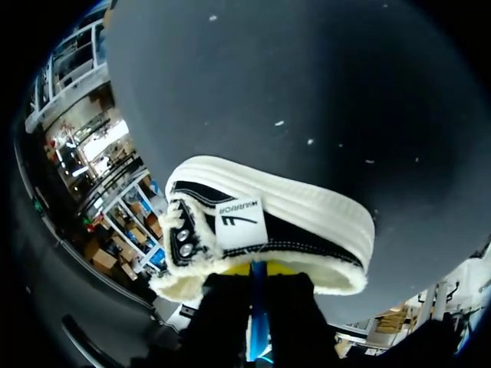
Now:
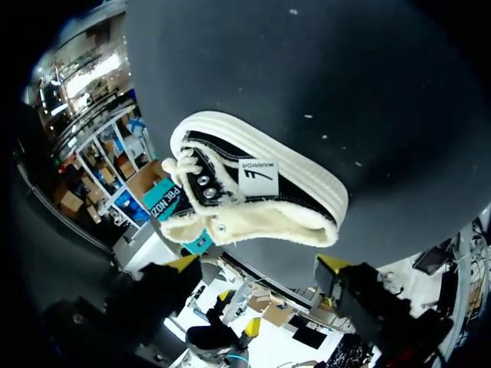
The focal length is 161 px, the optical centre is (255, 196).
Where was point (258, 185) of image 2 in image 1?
[240, 233]
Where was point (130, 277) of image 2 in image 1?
[173, 330]
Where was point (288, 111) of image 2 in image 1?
[258, 130]
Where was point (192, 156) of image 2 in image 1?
[179, 208]
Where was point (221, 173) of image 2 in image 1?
[199, 225]
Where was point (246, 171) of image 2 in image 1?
[224, 217]
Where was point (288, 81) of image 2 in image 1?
[243, 93]
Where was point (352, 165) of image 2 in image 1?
[364, 171]
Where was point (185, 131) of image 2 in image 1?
[172, 183]
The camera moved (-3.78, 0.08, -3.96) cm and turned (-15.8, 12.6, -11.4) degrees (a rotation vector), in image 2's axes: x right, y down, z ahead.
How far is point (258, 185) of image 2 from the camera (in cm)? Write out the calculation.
Match in image 1: (240, 233)
Lens distortion: small
Corrected for the turn = (240, 233) rotated by (15.8, -12.6, 11.4) degrees = (201, 181)
Shift in x = 201 - 258 = -57 px
Pixels from centre = 201 - 255 = -54 px
Depth = (focal length * move right - pixels from centre * move ahead) / shift = (161 * (-3.78) - (-54) * (-3.96)) / (-57) = (-608.58 - 213.84) / (-57) = -822.42 / (-57) = 14.4 cm
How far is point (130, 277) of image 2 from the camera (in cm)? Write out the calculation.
Match in image 1: (173, 330)
Lens distortion: too large to triangulate
Depth ≈ 309.6 cm
